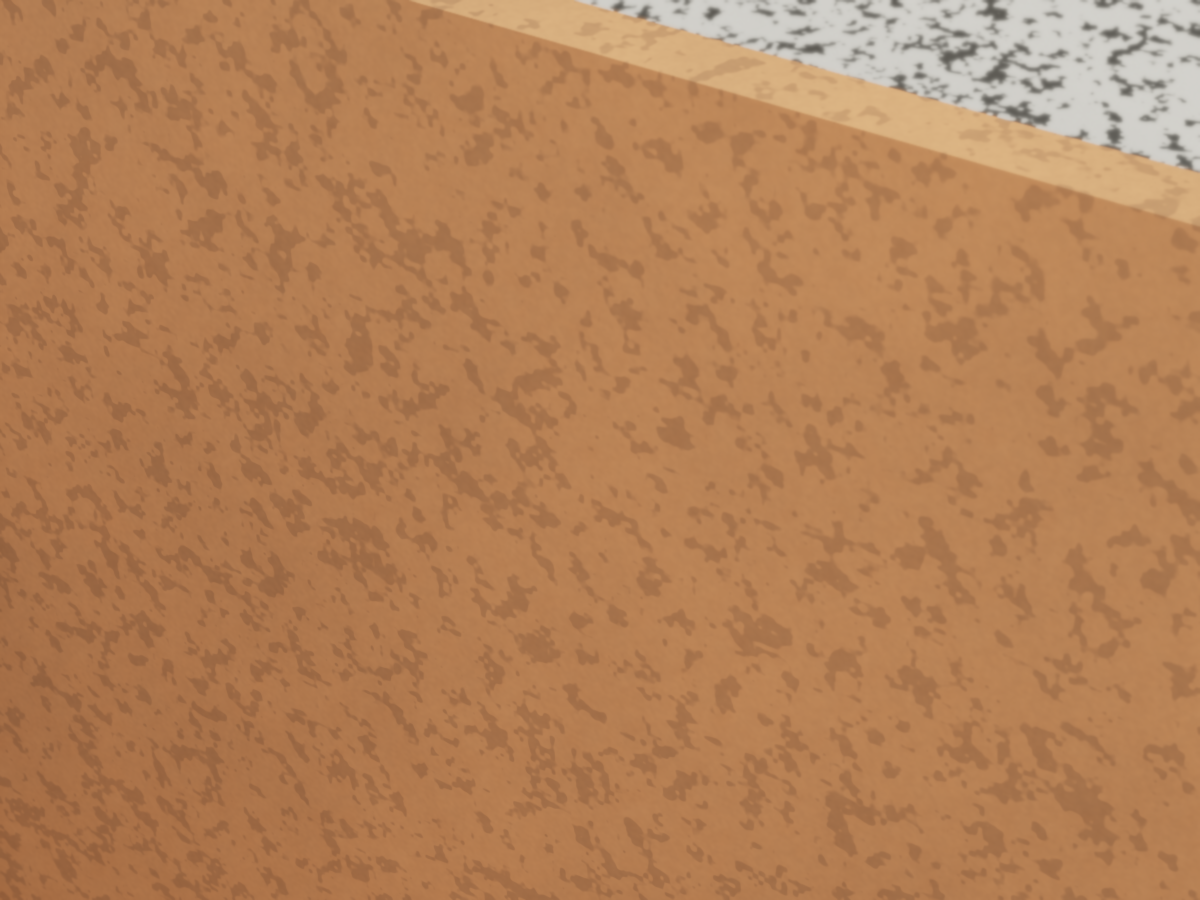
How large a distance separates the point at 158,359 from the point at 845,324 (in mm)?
89

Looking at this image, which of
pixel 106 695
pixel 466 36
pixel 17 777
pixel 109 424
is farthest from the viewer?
pixel 17 777

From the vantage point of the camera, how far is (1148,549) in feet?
0.73

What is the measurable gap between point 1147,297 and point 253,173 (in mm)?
94

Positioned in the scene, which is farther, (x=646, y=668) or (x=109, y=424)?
(x=109, y=424)

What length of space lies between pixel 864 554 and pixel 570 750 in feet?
0.17

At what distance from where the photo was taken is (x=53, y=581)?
1.052ft

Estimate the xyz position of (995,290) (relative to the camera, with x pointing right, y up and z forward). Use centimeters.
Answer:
(3.2, 1.3, 21.9)

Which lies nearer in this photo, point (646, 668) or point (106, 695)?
point (646, 668)

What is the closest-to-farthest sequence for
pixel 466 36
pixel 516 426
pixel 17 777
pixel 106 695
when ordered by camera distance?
pixel 466 36, pixel 516 426, pixel 106 695, pixel 17 777

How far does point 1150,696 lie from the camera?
232 millimetres

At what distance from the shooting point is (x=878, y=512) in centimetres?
23.9

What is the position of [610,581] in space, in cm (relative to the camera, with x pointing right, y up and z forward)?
(0.1, -1.3, 26.4)

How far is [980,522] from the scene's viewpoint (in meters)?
0.23

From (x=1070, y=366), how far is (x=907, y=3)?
16.00 inches

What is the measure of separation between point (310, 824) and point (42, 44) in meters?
0.10

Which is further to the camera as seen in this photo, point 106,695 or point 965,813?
point 106,695

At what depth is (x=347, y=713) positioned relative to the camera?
0.30 m

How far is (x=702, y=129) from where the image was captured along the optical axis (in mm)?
228

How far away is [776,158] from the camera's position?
225mm

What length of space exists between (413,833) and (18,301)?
0.07 meters

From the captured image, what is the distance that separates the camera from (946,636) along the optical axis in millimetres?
242

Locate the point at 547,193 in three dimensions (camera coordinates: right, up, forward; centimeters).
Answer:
(-0.5, 2.3, 24.2)
